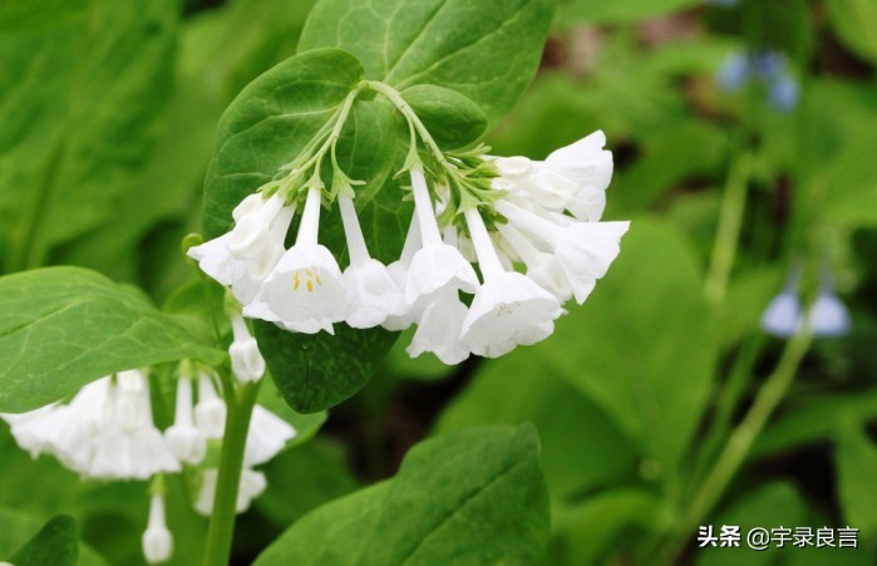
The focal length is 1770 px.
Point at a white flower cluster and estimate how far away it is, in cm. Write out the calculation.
Location: (433, 260)
Opposite edges: (215, 279), (625, 230)
Apparent span = √((625 − 215)² + (279 − 230)²) = 413 px
Physical span ≈ 6.9 cm
Distance = focal length × physical span ÷ apparent span = 1770 × 6.9 ÷ 413 = 29.6 cm
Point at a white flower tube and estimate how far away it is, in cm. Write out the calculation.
Location: (504, 303)
Opposite edges: (472, 208), (518, 344)
Apparent span = √((518 − 472)² + (344 − 208)²) = 144 px
Physical span ≈ 2.4 cm
Distance = focal length × physical span ÷ apparent span = 1770 × 2.4 ÷ 144 = 29.5 cm
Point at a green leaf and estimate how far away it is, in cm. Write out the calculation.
Location: (378, 205)
Opposite edges: (302, 54), (330, 405)
Apparent span = √((330 − 302)² + (405 − 54)²) = 352 px
Physical span ≈ 6.2 cm
Distance = focal length × physical span ÷ apparent span = 1770 × 6.2 ÷ 352 = 31.2 cm
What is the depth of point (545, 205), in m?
0.305
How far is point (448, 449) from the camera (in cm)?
36.4
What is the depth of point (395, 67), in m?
0.346
